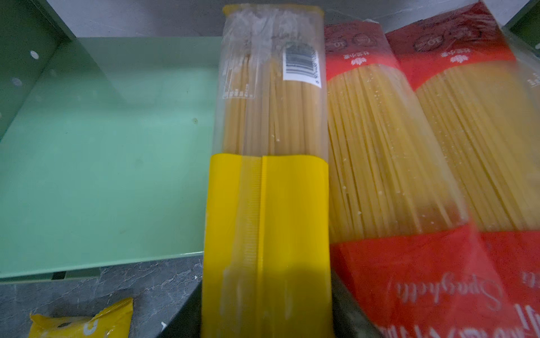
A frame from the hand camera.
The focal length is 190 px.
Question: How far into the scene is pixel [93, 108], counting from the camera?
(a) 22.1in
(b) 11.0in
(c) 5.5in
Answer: c

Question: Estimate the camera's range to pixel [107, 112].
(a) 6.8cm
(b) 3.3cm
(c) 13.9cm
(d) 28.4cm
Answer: c

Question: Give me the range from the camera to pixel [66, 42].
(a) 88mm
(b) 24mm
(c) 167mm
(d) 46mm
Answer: c

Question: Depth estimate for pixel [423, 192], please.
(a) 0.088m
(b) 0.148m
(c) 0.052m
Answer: a

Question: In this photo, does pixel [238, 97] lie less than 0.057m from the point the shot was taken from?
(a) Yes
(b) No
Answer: b

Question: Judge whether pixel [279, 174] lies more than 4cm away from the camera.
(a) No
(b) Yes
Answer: b

